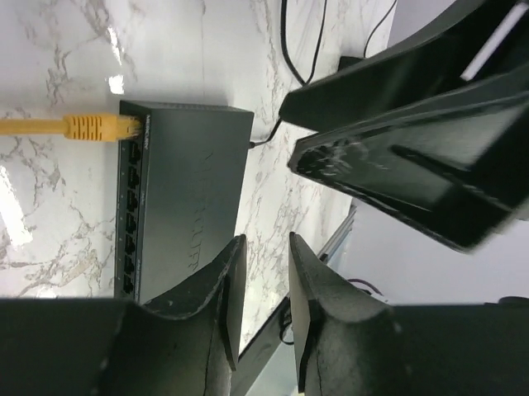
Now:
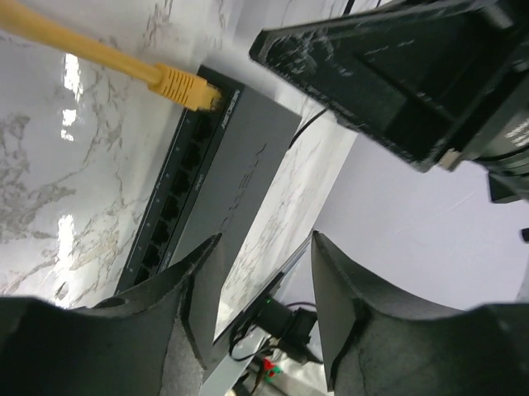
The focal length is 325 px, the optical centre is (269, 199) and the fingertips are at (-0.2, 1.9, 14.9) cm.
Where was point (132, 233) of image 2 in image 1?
[111, 248]
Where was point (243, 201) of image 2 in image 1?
[210, 202]
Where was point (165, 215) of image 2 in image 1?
[129, 229]
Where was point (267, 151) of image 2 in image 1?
[217, 154]
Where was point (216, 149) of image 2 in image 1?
[147, 168]
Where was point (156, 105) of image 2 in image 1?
[85, 144]
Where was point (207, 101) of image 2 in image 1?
[124, 131]
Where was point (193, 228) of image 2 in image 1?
[154, 236]
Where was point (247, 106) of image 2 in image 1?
[161, 126]
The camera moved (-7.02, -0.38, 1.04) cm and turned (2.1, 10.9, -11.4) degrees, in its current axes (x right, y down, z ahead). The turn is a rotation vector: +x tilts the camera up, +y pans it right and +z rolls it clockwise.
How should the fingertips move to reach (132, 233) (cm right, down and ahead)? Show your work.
Same point in image 1: (111, 248)
Lens distortion: small
Corrected for the turn = (111, 248) rotated by (-2.1, -10.9, 11.4) degrees = (16, 224)
Shift in x = 16 - 132 = -116 px
Pixels from centre = 16 - 269 = -253 px
Depth = (focal length · move right - pixels from centre · move ahead) / shift = (325 · (-7.02) - (-253) · 1.04) / (-116) = (-2281.5 - (-263.12)) / (-116) = -2018.38 / (-116) = 17.4 cm
Right of the camera = (x - centre x) · depth / focal length = (132 - 269) · 17.4 / 325 = -7.3 cm
Down from the camera = (y - centre y) · depth / focal length = (233 - 199) · 17.4 / 325 = 1.8 cm
Offset = (right, down, depth) - fingertips = (-7.3, 1.8, 17.4) - (-0.2, 1.9, 14.9) = (-7.1, -0.1, 2.5) cm
Between the fingers? no
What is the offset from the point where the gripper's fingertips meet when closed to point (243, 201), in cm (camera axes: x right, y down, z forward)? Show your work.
Same point in image 1: (210, 202)
Lens distortion: small
Corrected for the turn = (210, 202) rotated by (-2.1, -10.9, 11.4) degrees = (143, 196)
Shift in x = 143 - 243 = -100 px
Pixels from centre = 143 - 269 = -126 px
Depth = (focal length · move right - pixels from centre · move ahead) / shift = (325 · (-7.02) - (-126) · 1.04) / (-100) = (-2281.5 - (-131.04)) / (-100) = -2150.46 / (-100) = 21.5 cm
Right of the camera = (x - centre x) · depth / focal length = (243 - 269) · 21.5 / 325 = -1.7 cm
Down from the camera = (y - centre y) · depth / focal length = (201 - 199) · 21.5 / 325 = 0.1 cm
Offset = (right, down, depth) - fingertips = (-1.7, 0.1, 21.5) - (-0.2, 1.9, 14.9) = (-1.5, -1.8, 6.6) cm
Between the fingers? no
